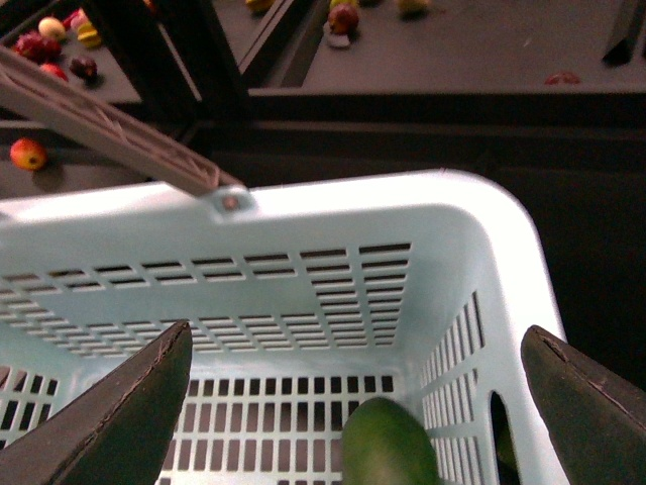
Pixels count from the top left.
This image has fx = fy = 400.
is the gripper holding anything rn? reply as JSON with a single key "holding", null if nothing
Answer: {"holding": null}
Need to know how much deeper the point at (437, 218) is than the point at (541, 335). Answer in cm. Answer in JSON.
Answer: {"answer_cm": 8.3}
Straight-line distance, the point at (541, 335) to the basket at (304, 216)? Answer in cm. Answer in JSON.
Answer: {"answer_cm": 11.0}
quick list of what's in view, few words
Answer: white slotted basket, dark green rounded item, red and yellow fruit-like items, dark shelves, gripper fingers
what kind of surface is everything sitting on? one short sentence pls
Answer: Everything is on dark, flat shelving or counter surfaces with raised edges.
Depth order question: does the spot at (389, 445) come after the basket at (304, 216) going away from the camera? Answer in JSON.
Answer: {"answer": true}
